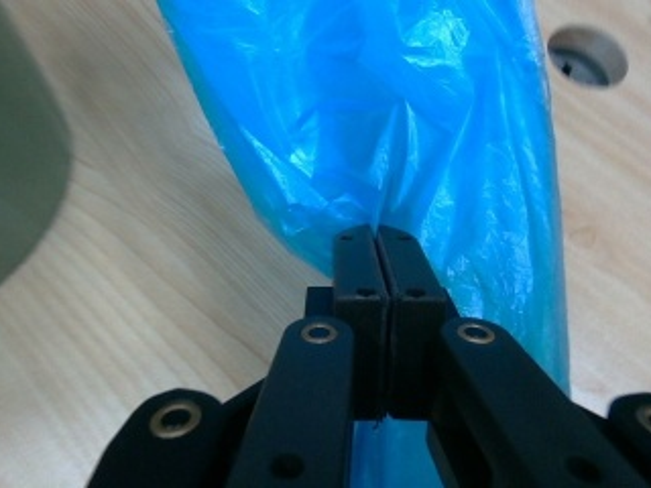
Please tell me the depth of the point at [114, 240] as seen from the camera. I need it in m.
Approx. 0.204 m.
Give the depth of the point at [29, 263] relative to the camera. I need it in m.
Approx. 0.198 m.
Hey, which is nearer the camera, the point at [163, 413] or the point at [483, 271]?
The point at [163, 413].
